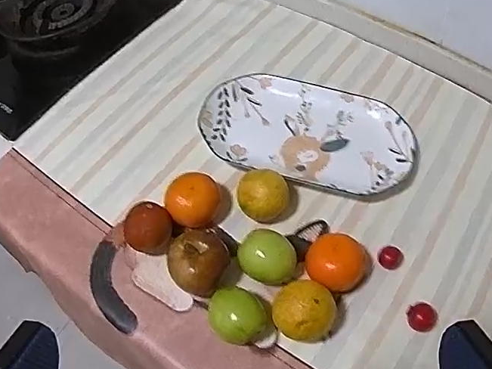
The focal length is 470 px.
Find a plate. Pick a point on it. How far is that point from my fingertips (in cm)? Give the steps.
Where the fingertips would meet: pixel (247, 309), depth ≈ 13.1 cm
Plate: pixel (309, 136), depth ≈ 59.9 cm
Forward = object depth - fingertip depth = 59.9 - 13.1 = 46.8 cm
Right of the fingertips ≈ 8.0 cm
Down from the fingertips ≈ -10.2 cm
Total distance = √(forward² + right² + down²) = √(46.8² + 8.0² + (-10.2)²) = 48.6 cm
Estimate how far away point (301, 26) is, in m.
0.733
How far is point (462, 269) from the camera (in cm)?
50.0
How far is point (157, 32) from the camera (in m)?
0.737
